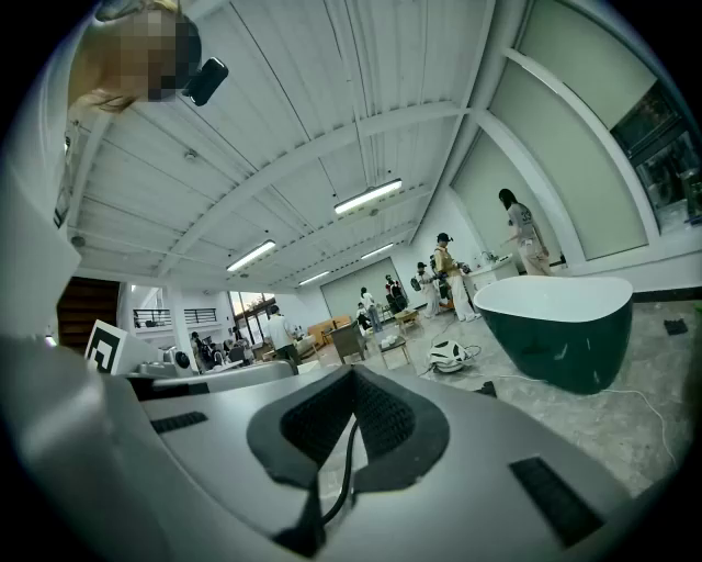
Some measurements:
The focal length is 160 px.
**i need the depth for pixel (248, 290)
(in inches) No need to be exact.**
171 inches

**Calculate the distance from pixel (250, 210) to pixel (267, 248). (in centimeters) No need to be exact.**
77 centimeters

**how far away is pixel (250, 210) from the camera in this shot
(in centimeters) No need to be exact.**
216 centimeters

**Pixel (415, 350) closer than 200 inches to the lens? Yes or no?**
yes

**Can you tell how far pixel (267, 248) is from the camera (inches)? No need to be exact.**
109 inches

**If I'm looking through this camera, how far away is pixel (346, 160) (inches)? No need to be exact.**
79 inches

